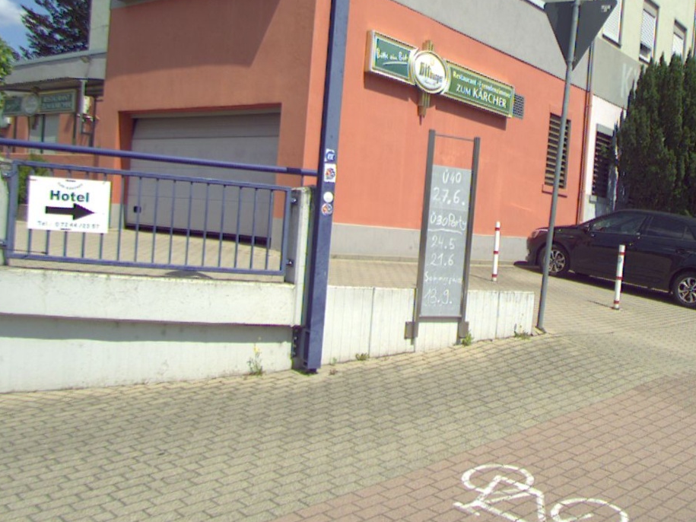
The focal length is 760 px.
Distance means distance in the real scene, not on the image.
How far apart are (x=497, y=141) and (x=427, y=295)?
810 centimetres

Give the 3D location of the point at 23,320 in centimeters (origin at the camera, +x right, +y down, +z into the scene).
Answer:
(-254, 45, 618)

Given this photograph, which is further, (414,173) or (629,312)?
(414,173)

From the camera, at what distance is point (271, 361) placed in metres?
6.63

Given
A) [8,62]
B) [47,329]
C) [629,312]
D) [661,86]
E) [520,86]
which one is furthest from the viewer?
[8,62]

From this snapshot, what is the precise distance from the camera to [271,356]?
6.63 m

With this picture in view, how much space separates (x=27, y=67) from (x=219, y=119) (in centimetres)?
1904

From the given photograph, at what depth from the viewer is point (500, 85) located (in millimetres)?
14166

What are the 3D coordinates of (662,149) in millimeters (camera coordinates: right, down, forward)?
(7267, -2474, 16892)

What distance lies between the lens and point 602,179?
18.2m

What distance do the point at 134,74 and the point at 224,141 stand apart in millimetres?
2539

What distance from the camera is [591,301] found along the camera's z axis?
10877 millimetres

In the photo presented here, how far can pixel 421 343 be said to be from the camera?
23.8 ft

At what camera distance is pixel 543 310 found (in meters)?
9.42

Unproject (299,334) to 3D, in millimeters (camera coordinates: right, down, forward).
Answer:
(-410, 615, 6635)

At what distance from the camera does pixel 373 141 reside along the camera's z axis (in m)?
11.8

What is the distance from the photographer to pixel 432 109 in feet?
42.3

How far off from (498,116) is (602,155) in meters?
4.88

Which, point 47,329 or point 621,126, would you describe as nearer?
point 47,329

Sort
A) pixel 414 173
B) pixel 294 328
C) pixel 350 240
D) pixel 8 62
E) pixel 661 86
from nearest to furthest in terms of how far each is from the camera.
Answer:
pixel 294 328
pixel 350 240
pixel 414 173
pixel 661 86
pixel 8 62

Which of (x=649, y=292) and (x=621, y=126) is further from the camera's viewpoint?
(x=621, y=126)

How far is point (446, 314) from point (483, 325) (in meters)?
0.48

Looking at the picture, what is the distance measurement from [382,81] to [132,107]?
4.78 meters
